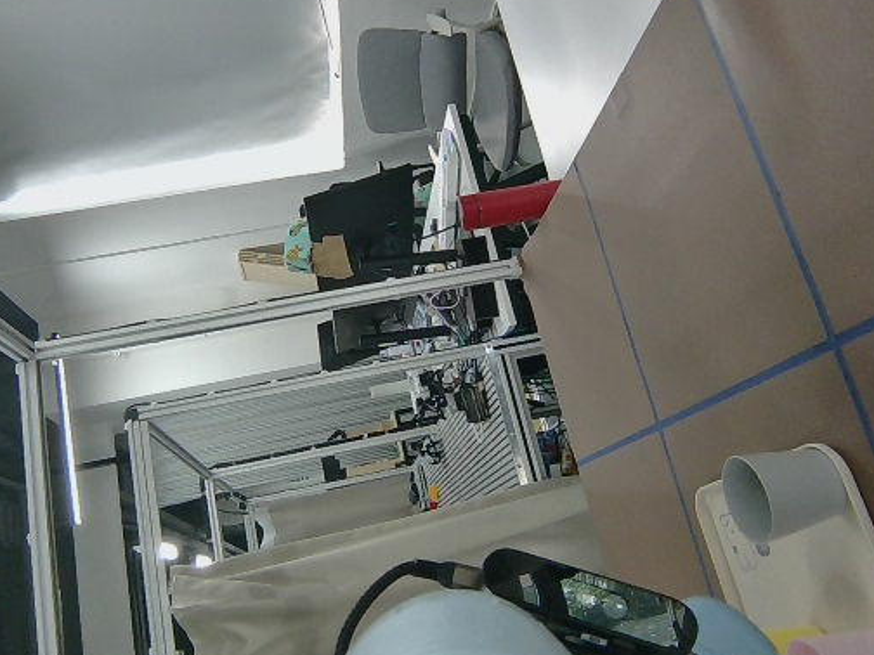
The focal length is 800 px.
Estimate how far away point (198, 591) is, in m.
1.864
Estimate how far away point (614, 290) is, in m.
1.119
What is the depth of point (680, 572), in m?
1.072
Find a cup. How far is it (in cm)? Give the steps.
Location: (782, 492)
Endpoints: (729, 505), (836, 470)
Span in the image = √((836 − 729)² + (505 − 470)²) = 113 px
Real span ≈ 9.4 cm
Depth = focal length × real span ÷ span in the image = 800 × 9.4 ÷ 113 = 66.5 cm
